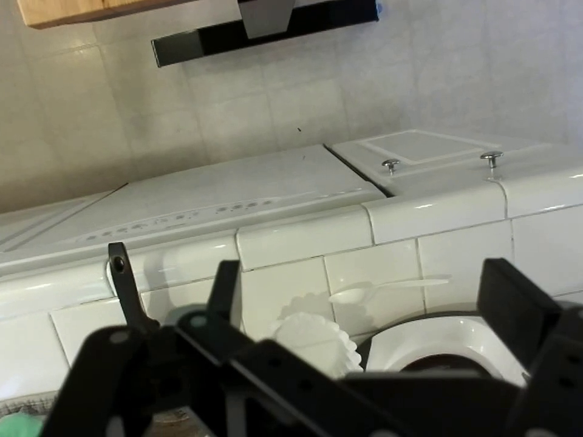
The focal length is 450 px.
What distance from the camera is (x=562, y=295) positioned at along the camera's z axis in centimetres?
55.5

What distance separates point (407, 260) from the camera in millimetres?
530

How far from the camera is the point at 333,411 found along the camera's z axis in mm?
76

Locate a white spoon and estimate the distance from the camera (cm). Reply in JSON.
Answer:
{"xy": [359, 294], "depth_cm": 53.4}

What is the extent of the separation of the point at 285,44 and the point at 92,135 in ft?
2.173

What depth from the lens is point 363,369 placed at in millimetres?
516

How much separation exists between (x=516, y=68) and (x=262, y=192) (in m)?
1.112

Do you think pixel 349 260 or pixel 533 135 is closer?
pixel 349 260

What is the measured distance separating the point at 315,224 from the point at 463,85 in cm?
112.7

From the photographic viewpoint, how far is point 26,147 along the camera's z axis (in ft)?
4.508

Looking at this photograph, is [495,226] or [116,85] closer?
[495,226]

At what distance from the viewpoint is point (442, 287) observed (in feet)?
1.779

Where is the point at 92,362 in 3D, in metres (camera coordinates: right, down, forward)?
(-0.044, 0.032, 0.097)

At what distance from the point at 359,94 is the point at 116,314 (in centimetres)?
110.1

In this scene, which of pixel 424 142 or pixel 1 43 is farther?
pixel 1 43

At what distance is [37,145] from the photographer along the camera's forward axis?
1375 mm

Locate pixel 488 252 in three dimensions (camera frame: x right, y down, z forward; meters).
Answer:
(0.233, 0.040, 0.535)

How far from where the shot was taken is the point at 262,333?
54.2 centimetres
